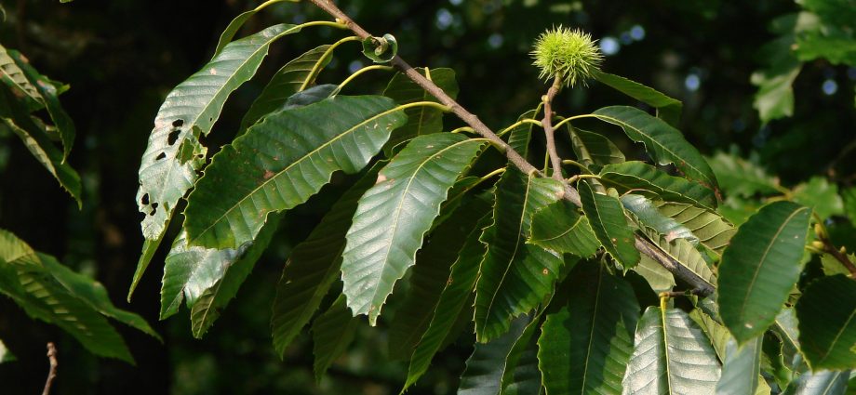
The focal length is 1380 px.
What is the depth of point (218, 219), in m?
0.867
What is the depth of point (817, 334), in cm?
79.3
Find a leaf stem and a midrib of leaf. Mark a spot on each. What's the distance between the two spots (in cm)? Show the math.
Leaf stem: at (360, 72), depth: about 96.6 cm
Midrib of leaf: at (290, 167), depth: about 89.2 cm
Difference across the image: about 8.0 cm
Depth difference = 96.6 - 89.2 = 7.4 cm
Straight-line distance = sqrt(difference across the image^2 + depth difference^2) = sqrt(8.0^2 + 7.4^2) = 10.9 cm
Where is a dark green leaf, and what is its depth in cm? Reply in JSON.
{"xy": [285, 164], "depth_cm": 89.1}
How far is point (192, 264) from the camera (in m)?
0.955
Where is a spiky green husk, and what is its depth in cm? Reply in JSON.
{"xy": [567, 55], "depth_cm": 98.5}
